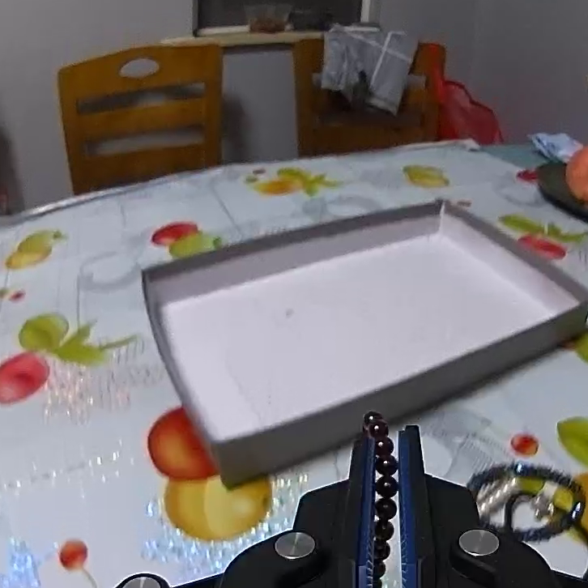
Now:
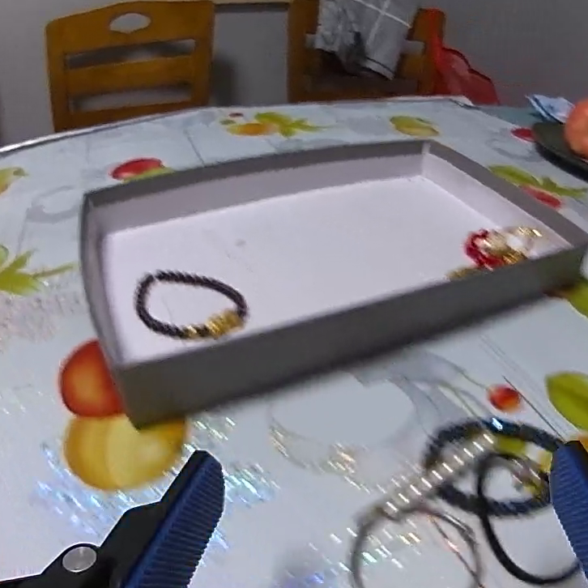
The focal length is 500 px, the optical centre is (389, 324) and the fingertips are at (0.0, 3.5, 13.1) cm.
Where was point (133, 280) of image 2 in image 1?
[197, 350]
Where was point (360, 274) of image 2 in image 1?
[398, 339]
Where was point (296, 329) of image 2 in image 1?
[359, 398]
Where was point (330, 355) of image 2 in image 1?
[383, 417]
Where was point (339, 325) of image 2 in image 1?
[392, 392]
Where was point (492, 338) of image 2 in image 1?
[512, 391]
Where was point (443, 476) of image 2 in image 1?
[481, 513]
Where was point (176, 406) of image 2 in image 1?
[259, 467]
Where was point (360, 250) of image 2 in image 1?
[395, 315]
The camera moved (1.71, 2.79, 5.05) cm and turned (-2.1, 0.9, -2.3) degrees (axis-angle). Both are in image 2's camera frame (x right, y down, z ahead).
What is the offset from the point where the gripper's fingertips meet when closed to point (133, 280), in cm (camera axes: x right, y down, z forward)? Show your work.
Match in image 1: (197, 350)
Lens distortion: too large to triangulate
Depth by eye: about 27.0 cm
Right of the camera: about -15.3 cm
Down from the camera: about -2.6 cm
Offset = (right, down, depth) - fingertips = (-15.3, -2.6, 27.0) - (0.0, 3.5, 13.1) = (-15.3, -6.1, 13.9) cm
Would closing now pinch that exact spot? no
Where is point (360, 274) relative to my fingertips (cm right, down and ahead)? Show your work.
Match in image 1: (398, 339)
Lens distortion: small
Corrected for the turn = (398, 339) rotated by (2.1, -0.9, 2.3) degrees = (390, 321)
Shift in y = 321 - 274 = 47 px
Pixels from centre = 321 - 324 = -3 px
Depth = (focal length * move down - pixels from centre * move ahead) / shift = (500 * 2.79 - (-3) * 5.05) / 47 = (1395 - (-15.15)) / 47 = 1410.15 / 47 = 30.0 cm
Right of the camera = (x - centre x) * depth / focal length = (360 - 389) * 30.0 / 500 = -1.7 cm
Down from the camera = (y - centre y) * depth / focal length = (274 - 324) * 30.0 / 500 = -3.0 cm
Offset = (right, down, depth) - fingertips = (-1.7, -3.0, 30.0) - (0.0, 3.5, 13.1) = (-1.7, -6.5, 16.9) cm
Would closing now pinch that exact spot? no
